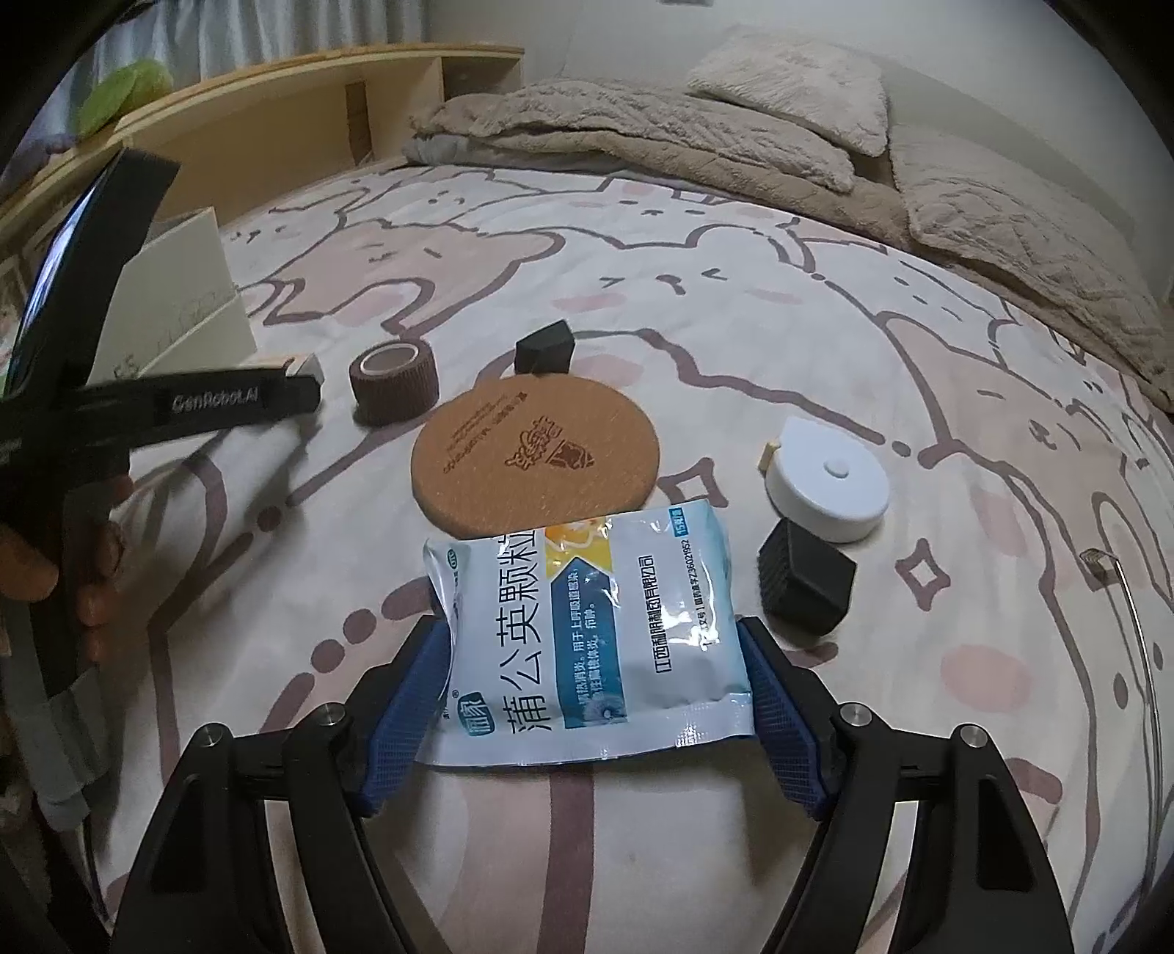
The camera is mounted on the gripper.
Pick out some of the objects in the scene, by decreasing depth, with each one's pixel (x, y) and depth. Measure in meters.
black cube: [549, 349]; 0.200 m
brown tape roll: [396, 381]; 0.181 m
round cork coaster: [507, 455]; 0.167 m
white round tape measure: [819, 477]; 0.154 m
black cube: [806, 583]; 0.117 m

